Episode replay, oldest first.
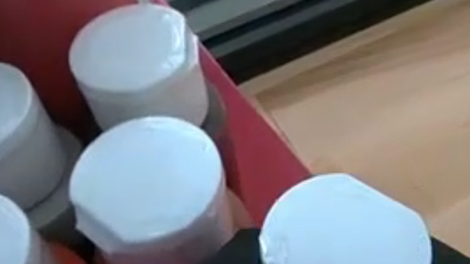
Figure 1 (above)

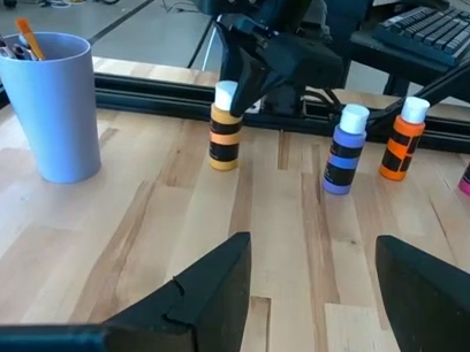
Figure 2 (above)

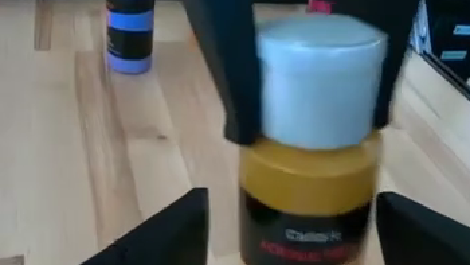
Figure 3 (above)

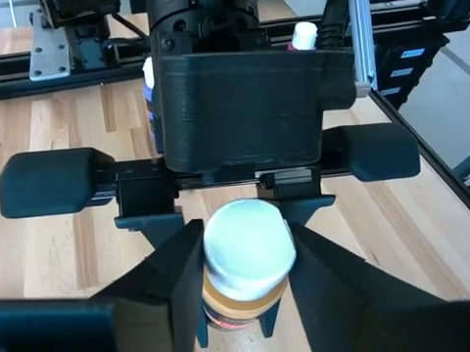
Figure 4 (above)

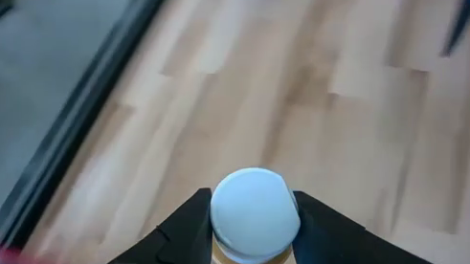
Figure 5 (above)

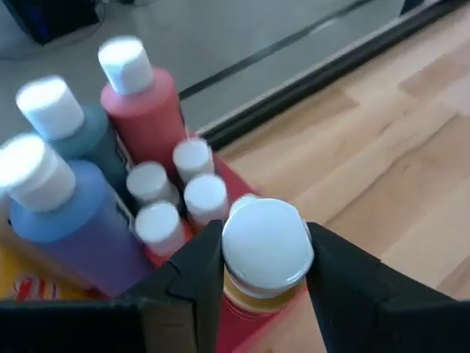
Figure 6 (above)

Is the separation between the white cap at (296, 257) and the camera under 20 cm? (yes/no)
yes
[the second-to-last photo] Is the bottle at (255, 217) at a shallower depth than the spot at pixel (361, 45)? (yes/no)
yes
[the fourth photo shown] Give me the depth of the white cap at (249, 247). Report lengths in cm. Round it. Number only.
9
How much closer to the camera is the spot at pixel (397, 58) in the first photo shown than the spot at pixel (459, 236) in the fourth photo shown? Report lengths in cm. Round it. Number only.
9
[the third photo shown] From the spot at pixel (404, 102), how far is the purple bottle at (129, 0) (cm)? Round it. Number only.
24
